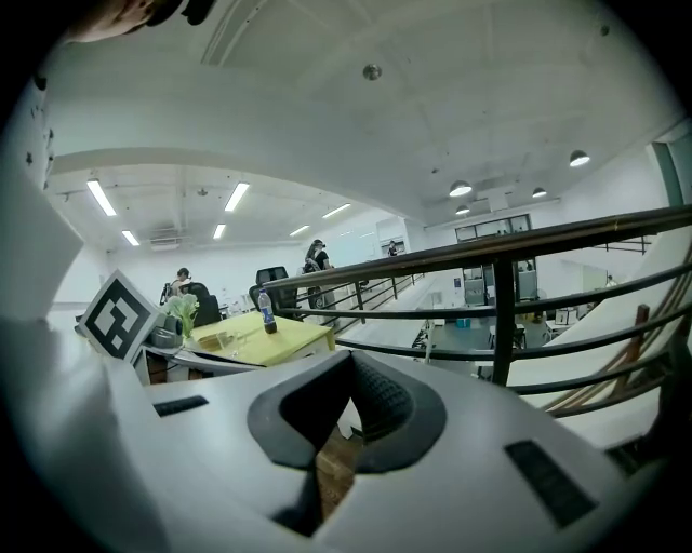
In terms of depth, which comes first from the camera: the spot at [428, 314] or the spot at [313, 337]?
spot at [428, 314]
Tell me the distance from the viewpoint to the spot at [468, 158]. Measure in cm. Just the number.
304.1
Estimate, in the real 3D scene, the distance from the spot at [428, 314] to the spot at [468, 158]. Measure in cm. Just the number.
470.2
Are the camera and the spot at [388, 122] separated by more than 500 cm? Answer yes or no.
No.
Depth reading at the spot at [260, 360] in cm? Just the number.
50.4
